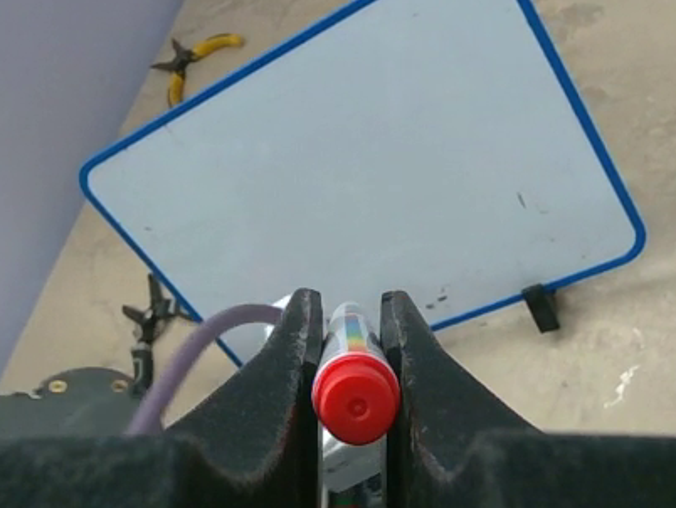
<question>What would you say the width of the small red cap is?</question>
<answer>1.0 centimeters</answer>
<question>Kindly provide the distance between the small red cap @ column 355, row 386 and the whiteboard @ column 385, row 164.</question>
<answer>33.6 centimeters</answer>
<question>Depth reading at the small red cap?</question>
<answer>8.8 centimeters</answer>
